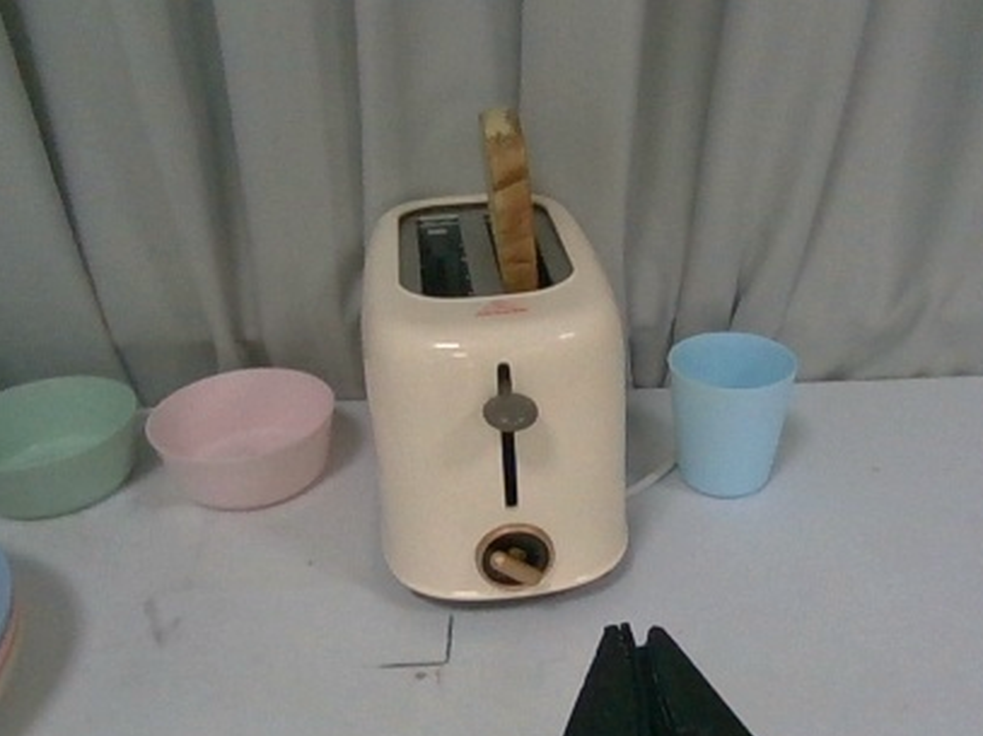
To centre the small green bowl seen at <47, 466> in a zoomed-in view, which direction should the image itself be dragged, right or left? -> right
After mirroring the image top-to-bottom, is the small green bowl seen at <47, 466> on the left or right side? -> left
